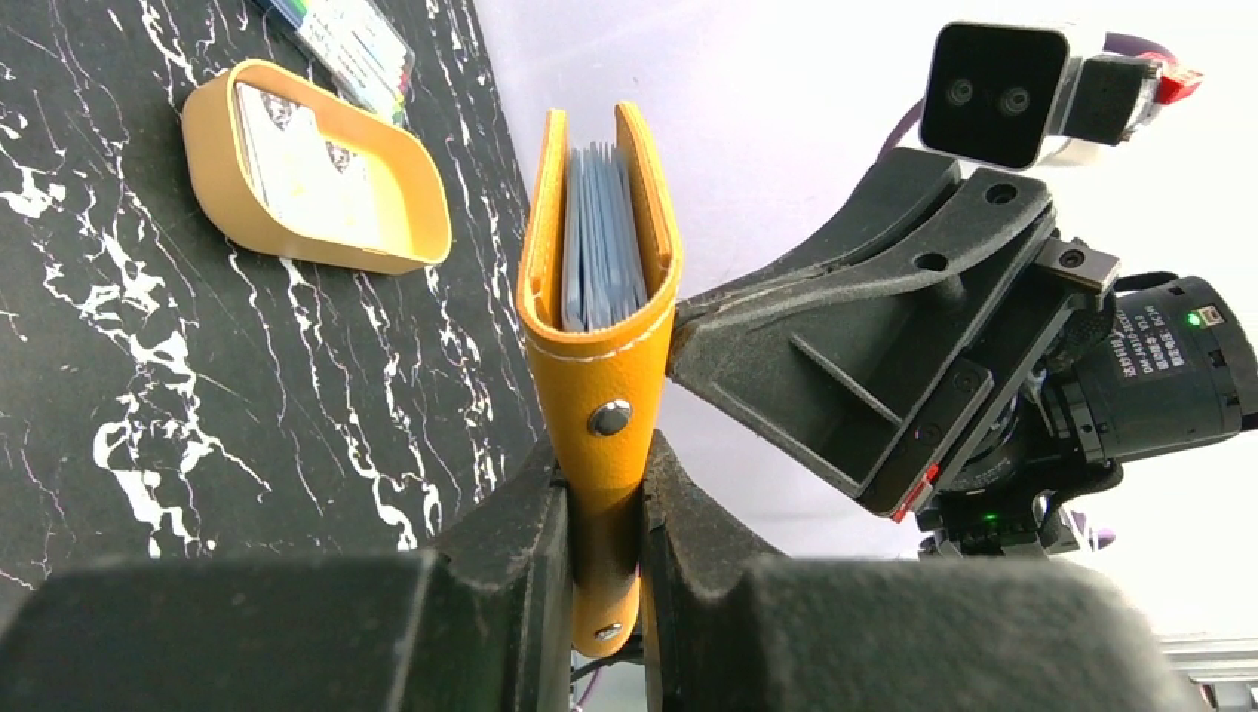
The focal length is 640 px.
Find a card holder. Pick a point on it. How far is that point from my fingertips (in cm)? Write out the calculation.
Where the fingertips would meet: pixel (607, 438), depth ≈ 14.9 cm
Card holder: pixel (595, 370), depth ≈ 8.5 cm
Forward = object depth - fingertip depth = 8.5 - 14.9 = -6.4 cm
Right of the fingertips ≈ -0.1 cm
Down from the fingertips ≈ -1.7 cm
Distance = √(forward² + right² + down²) = √((-6.4)² + (-0.1)² + (-1.7)²) = 6.6 cm
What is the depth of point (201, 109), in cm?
33.2
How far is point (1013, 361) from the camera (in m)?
0.182
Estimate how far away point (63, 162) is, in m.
0.285
